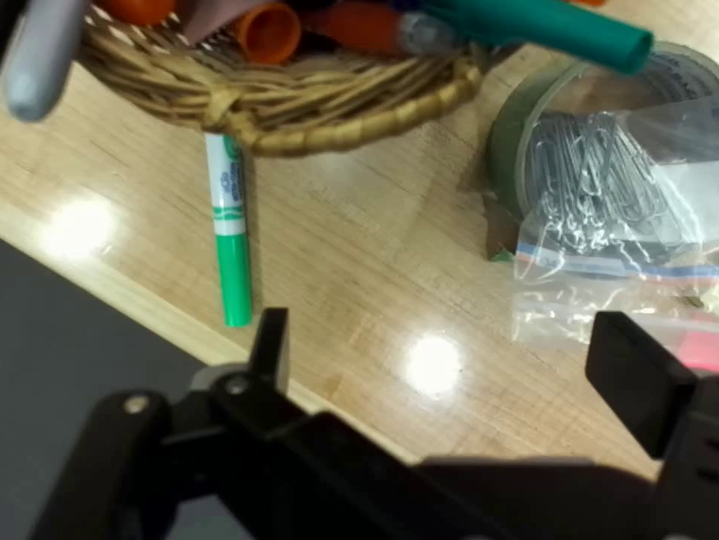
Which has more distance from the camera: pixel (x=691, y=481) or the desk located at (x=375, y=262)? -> The desk located at (x=375, y=262).
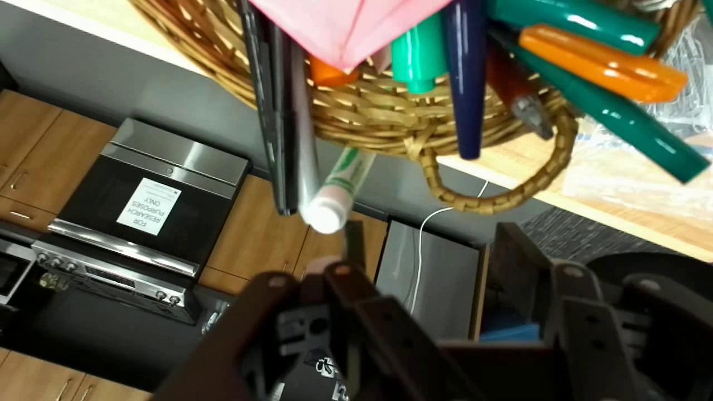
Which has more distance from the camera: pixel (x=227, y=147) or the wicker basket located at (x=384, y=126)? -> Pixel (x=227, y=147).
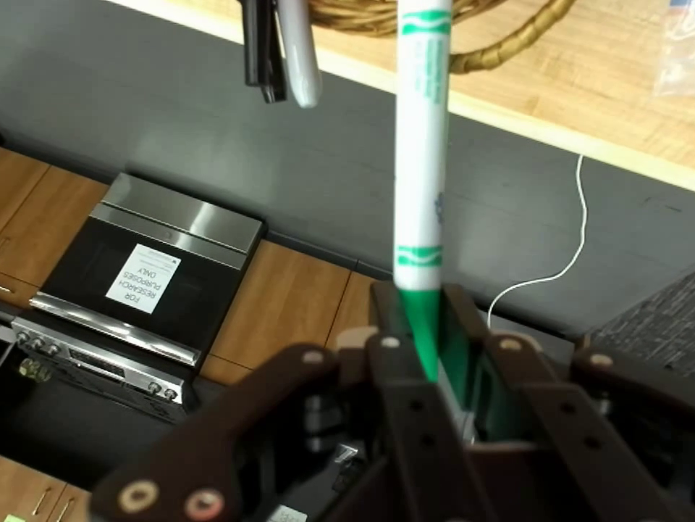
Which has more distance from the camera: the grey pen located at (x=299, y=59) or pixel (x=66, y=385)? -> Pixel (x=66, y=385).
